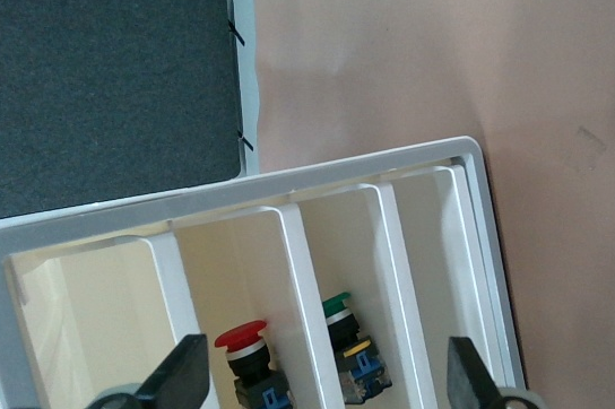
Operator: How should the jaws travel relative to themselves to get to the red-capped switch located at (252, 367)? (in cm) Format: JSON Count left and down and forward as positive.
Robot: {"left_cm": 6.2, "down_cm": 7.0, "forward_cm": 13.8}
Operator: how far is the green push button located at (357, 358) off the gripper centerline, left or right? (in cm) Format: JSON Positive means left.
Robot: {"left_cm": -1.2}
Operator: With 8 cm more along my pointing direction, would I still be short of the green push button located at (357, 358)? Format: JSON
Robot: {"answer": true}
